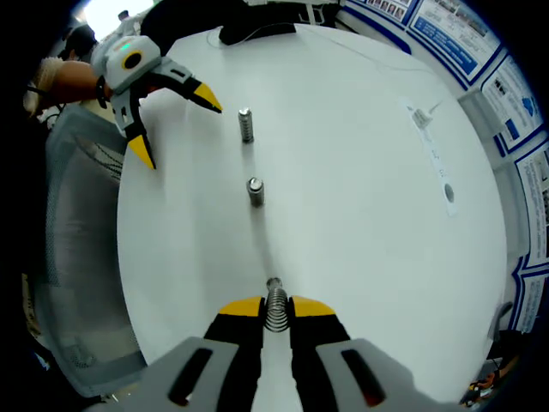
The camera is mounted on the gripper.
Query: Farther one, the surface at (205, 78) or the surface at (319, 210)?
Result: surface at (205, 78)
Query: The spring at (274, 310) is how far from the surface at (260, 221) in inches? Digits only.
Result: 4.7
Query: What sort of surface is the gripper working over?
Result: A smooth white tabletop
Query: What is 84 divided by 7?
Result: 12
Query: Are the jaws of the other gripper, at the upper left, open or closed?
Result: Open
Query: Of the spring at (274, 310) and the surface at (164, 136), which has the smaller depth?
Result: spring at (274, 310)
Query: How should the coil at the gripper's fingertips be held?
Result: Gently, without squashing or bending it
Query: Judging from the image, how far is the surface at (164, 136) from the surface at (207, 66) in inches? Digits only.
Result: 8.1
